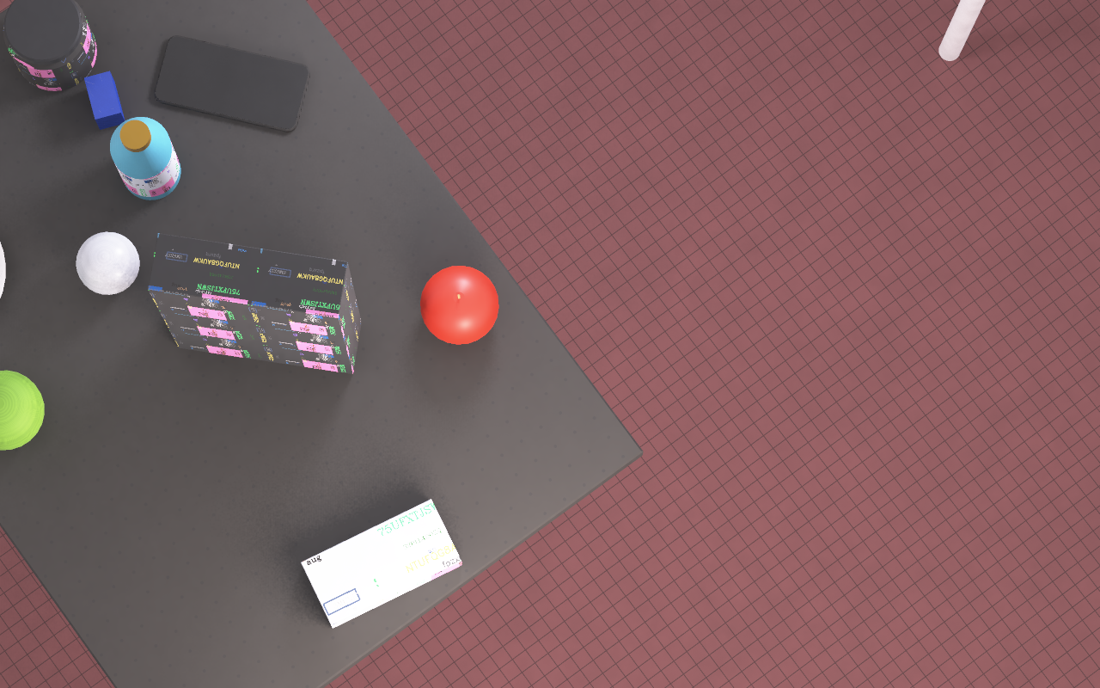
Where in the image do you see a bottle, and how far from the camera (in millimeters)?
[145, 158], 3301 millimeters

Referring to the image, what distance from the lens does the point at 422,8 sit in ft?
13.99

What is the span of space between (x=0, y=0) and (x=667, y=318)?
0.96 m

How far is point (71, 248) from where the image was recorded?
3411mm

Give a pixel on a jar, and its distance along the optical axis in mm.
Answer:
(50, 42), 3343 mm

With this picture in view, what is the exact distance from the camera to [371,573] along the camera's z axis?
331.2 cm

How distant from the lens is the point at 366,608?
331.5 centimetres

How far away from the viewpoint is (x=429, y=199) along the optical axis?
11.236ft

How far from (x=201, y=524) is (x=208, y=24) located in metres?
0.53

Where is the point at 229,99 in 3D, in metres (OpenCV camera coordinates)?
(-0.335, -0.255, 3.434)

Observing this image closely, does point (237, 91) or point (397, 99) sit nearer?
point (237, 91)

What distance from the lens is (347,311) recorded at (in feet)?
10.50

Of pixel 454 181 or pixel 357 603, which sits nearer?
pixel 357 603

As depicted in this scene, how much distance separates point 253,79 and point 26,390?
1.338ft

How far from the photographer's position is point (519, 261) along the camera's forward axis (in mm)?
4203

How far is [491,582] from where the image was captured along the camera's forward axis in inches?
162.36

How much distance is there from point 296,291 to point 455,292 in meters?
0.27

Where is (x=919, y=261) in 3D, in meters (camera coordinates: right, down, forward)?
(0.472, -0.105, 4.209)
